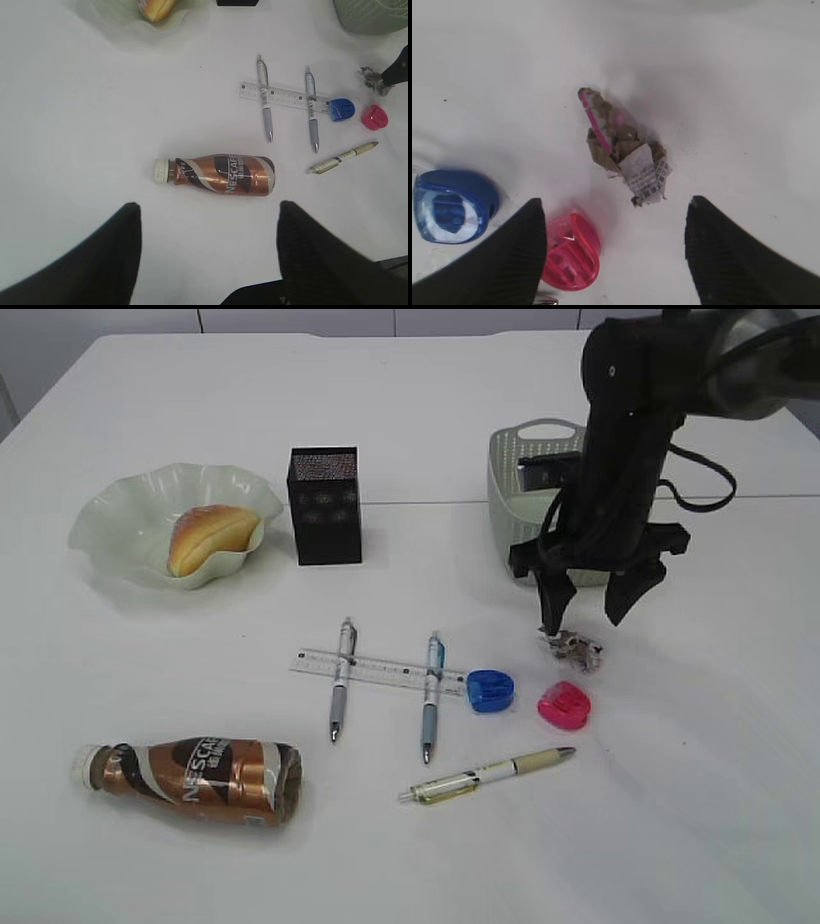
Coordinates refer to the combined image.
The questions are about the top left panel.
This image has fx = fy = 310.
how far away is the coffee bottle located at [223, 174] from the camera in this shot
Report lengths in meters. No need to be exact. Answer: It's 0.41 meters away.
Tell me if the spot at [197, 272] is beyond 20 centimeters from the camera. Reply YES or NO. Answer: YES
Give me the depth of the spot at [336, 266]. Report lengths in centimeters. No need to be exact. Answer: About 8 centimeters.
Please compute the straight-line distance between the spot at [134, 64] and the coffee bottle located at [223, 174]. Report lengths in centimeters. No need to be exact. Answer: Roughly 22 centimeters in a straight line.
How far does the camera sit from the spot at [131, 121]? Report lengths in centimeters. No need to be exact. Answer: Looks like 45 centimeters.
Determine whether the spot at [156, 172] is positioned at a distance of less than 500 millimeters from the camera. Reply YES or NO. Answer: YES
